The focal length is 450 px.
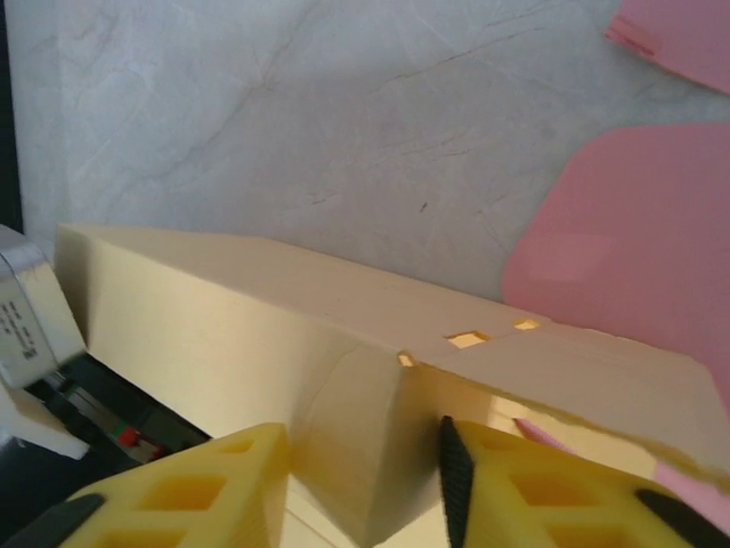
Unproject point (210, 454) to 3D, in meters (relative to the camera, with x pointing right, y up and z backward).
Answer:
(-0.025, -0.030, -0.074)

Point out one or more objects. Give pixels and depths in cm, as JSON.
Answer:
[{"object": "paper box", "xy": [228, 332], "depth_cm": 10.5}, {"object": "table", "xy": [342, 137], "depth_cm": 20.5}, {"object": "pink sheet", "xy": [616, 240], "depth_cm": 14.5}]

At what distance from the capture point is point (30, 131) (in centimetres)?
41.3

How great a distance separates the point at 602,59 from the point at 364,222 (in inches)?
4.20

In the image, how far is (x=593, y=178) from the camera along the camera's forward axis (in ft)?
0.483

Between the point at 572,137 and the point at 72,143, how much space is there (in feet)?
1.248

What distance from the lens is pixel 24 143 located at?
1.384 ft

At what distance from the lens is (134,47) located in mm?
300

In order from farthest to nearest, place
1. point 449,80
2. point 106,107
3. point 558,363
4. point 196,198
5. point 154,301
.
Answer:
point 106,107, point 196,198, point 449,80, point 154,301, point 558,363

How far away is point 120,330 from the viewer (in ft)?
0.441

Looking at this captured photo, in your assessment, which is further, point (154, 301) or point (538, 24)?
point (538, 24)

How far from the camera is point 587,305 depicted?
0.151 m

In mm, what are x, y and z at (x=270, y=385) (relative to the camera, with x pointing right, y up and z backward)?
(-19, -24, -97)

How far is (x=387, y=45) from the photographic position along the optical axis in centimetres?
18.8

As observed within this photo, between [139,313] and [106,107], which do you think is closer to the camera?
[139,313]

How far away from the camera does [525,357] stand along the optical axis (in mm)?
94

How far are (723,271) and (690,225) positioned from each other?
0.62 inches
